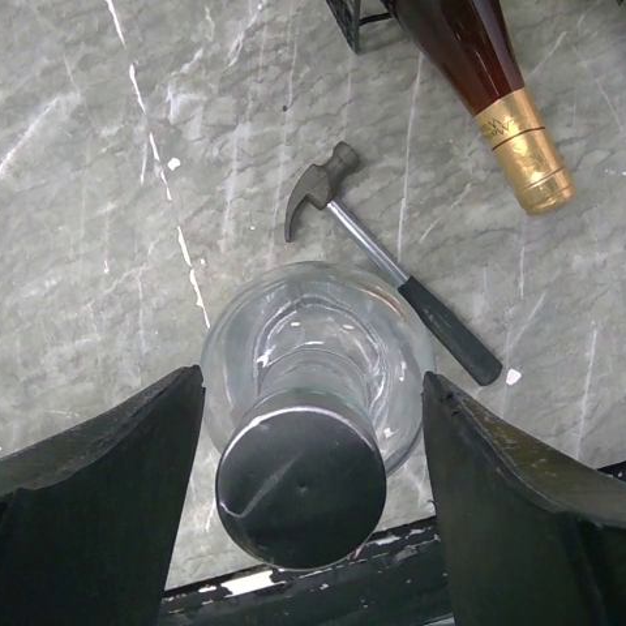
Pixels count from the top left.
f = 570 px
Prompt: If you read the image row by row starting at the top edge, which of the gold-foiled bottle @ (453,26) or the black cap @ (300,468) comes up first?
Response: The gold-foiled bottle

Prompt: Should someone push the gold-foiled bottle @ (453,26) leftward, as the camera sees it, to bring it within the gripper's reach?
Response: Yes

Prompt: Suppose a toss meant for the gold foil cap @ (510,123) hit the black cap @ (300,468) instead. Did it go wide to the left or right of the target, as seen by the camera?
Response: Left

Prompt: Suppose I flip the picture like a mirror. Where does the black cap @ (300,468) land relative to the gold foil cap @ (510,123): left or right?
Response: Right

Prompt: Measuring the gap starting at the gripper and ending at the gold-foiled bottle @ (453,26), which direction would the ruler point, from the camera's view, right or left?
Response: Right

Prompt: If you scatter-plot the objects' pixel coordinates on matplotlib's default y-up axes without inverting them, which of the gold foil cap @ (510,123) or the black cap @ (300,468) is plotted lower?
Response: The gold foil cap

